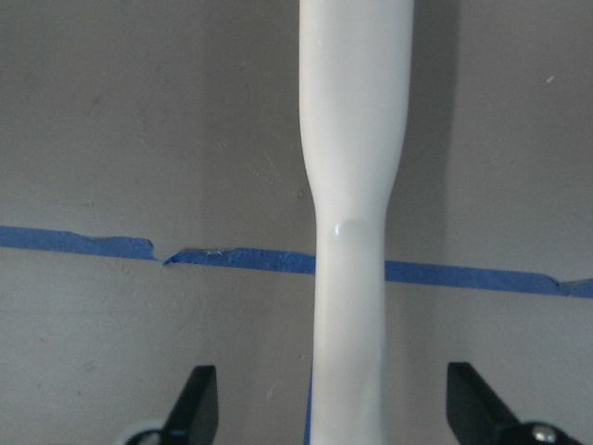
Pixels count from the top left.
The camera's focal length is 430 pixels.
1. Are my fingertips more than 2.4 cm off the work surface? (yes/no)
yes
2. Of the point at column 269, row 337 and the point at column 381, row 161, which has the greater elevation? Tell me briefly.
It's the point at column 381, row 161.
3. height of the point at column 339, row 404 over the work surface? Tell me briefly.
Its height is 6.6 cm.
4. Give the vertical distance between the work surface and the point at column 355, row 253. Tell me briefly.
It's 5.5 cm up.
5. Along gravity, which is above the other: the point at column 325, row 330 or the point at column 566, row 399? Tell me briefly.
The point at column 325, row 330 is higher.
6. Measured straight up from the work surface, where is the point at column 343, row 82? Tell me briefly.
Its height is 5.2 cm.
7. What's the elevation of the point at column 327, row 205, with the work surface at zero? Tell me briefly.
It's 5.0 cm up.
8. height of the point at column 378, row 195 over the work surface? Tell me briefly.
Its height is 4.8 cm.
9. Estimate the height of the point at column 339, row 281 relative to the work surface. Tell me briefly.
It's 5.7 cm up.
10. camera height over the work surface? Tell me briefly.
The camera is at 20.0 cm.
